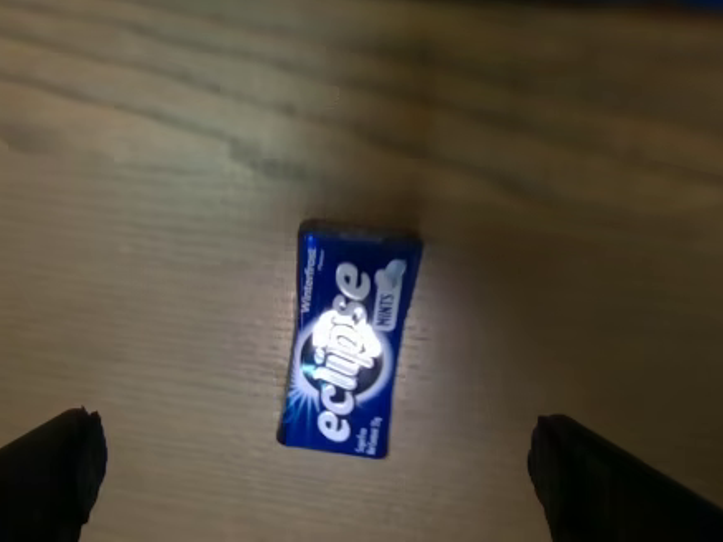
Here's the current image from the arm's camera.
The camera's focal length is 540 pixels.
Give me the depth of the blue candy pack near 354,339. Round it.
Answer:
7 inches.
